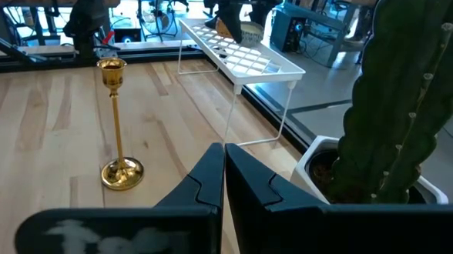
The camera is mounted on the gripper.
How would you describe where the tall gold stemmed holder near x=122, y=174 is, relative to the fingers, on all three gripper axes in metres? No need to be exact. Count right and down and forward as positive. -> (-0.14, 0.17, 0.23)
